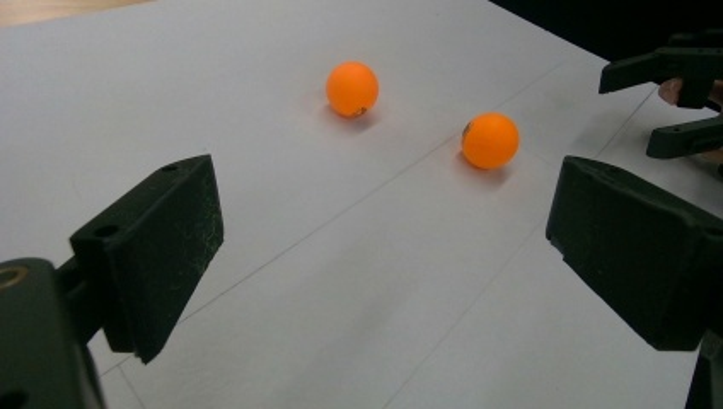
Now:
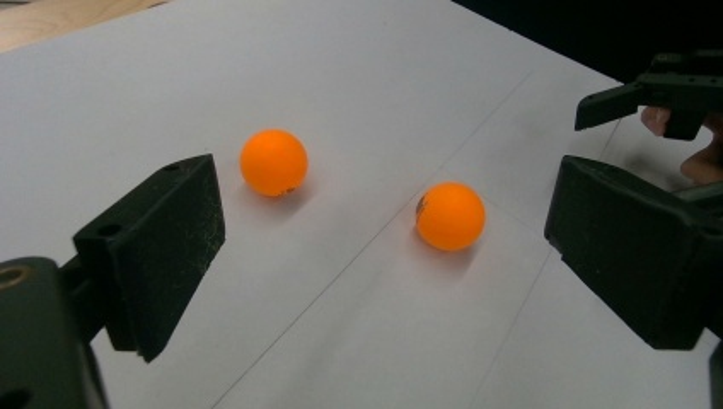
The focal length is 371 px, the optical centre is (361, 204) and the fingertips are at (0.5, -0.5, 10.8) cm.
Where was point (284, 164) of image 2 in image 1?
[362, 87]
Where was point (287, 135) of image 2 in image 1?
[364, 67]
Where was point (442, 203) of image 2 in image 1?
[485, 124]
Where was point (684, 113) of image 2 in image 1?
[695, 82]
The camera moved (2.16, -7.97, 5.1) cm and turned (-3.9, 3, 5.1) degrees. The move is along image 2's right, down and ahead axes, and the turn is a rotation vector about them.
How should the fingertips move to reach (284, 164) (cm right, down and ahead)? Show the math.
In image 1: (362, 87)
Lens distortion: small
Corrected for the turn = (362, 87) rotated by (3.9, -3, -5.1) degrees = (331, 60)
Shift in y = 60 - 164 = -104 px
Pixels from centre = 60 - 204 = -144 px
Depth = (focal length · move down - pixels from centre · move ahead) / shift = (371 · (-7.97) - (-144) · 5.1) / (-104) = (-2956.87 - (-734.4)) / (-104) = -2222.47 / (-104) = 21.4 cm
Right of the camera = (x - centre x) · depth / focal length = (284 - 361) · 21.4 / 371 = -4.4 cm
Down from the camera = (y - centre y) · depth / focal length = (164 - 204) · 21.4 / 371 = -2.3 cm
From the fingertips = (right, down, depth) - fingertips = (-4.4, -2.3, 21.4) - (0.5, -0.5, 10.8) = (-4.9, -1.8, 10.6) cm
If I closed now, would that point be between the fingertips? no
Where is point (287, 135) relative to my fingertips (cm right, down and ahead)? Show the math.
In image 1: (364, 67)
Lens distortion: small
Corrected for the turn = (364, 67) rotated by (3.9, -3, -5.1) degrees = (331, 38)
Shift in y = 38 - 135 = -97 px
Pixels from centre = 38 - 204 = -166 px
Depth = (focal length · move down - pixels from centre · move ahead) / shift = (371 · (-7.97) - (-166) · 5.1) / (-97) = (-2956.87 - (-846.6)) / (-97) = -2110.27 / (-97) = 21.8 cm
Right of the camera = (x - centre x) · depth / focal length = (287 - 361) · 21.8 / 371 = -4.3 cm
Down from the camera = (y - centre y) · depth / focal length = (135 - 204) · 21.8 / 371 = -4.1 cm
From the fingertips = (right, down, depth) - fingertips = (-4.3, -4.1, 21.8) - (0.5, -0.5, 10.8) = (-4.8, -3.6, 11.0) cm
If I closed now, would that point be between the fingertips? no
